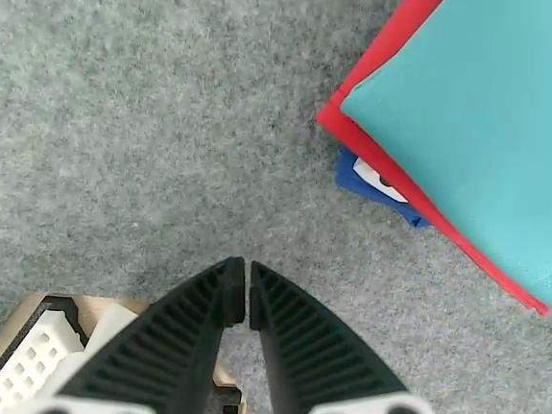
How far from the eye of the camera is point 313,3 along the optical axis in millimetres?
206

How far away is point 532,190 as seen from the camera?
0.534 feet

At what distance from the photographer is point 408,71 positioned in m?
0.159

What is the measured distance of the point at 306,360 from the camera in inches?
3.67

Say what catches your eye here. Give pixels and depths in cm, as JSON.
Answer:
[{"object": "teal shirt", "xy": [478, 133], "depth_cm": 16.0}, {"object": "red shirt", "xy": [387, 36], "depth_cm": 18.1}, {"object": "white label", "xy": [376, 181], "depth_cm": 19.8}, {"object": "blue shirt", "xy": [352, 175], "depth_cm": 20.8}]

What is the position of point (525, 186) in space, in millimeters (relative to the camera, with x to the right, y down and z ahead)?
(94, -8, 163)

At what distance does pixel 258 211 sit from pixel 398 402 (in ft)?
0.534

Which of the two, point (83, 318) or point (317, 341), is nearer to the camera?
point (317, 341)

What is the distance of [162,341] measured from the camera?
0.312 ft

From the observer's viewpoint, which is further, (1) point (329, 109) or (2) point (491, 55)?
(1) point (329, 109)

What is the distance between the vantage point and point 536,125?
6.25 inches

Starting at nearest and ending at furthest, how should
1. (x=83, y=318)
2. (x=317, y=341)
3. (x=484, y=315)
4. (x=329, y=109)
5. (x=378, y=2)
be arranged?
1. (x=317, y=341)
2. (x=329, y=109)
3. (x=378, y=2)
4. (x=83, y=318)
5. (x=484, y=315)

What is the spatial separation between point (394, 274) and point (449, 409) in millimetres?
110

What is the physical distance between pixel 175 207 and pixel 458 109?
14.2 cm

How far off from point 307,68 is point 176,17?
6.6cm

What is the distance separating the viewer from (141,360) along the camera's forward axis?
0.291 feet

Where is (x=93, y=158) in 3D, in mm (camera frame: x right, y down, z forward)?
(-90, -24, 214)

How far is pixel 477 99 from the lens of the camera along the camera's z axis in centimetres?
15.9
